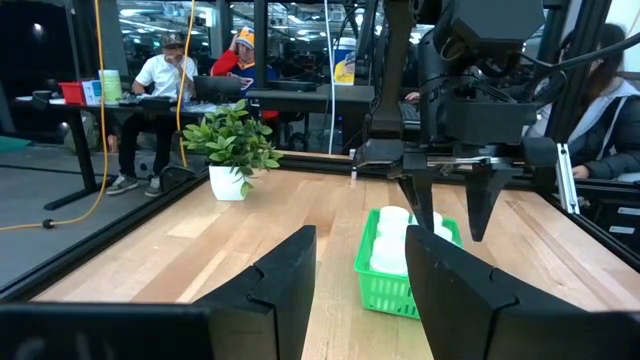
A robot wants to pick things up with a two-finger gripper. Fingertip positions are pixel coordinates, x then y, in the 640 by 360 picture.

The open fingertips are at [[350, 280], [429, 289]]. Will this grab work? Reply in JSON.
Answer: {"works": false, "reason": "off_balance"}

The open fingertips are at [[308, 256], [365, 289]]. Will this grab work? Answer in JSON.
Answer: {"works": false, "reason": "slips"}

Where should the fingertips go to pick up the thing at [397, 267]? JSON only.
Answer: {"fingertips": [[353, 244], [406, 252]]}

